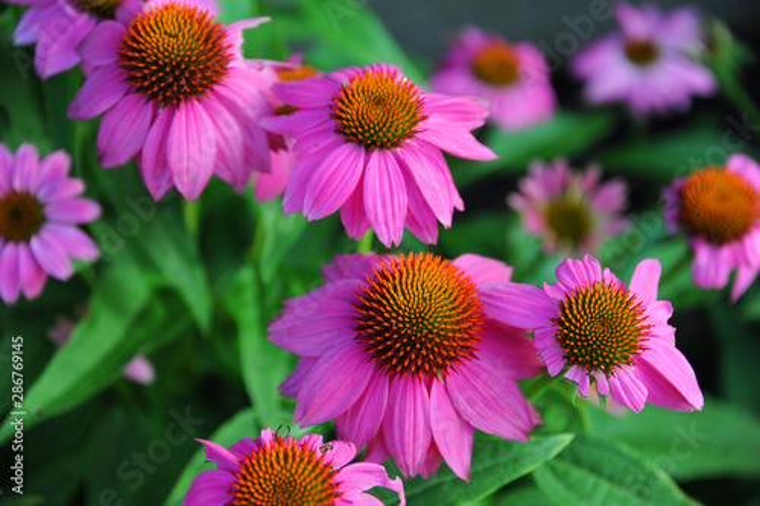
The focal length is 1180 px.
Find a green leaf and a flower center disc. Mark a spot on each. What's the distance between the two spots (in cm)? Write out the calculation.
Green leaf: at (257, 348), depth ~ 43.7 cm
Flower center disc: at (420, 316), depth ~ 32.9 cm
Gap across the image ~ 5.9 cm
Depth gap = 43.7 - 32.9 = 10.8 cm
Distance = sqrt(gap across the image**2 + depth gap**2) = sqrt(5.9**2 + 10.8**2) = 12.3 cm
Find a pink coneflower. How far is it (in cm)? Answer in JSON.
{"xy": [409, 357], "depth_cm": 32.9}
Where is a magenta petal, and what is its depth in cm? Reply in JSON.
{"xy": [192, 149], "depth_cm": 35.3}
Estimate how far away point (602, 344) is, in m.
0.320
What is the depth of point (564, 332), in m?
0.323
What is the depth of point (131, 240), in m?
0.461
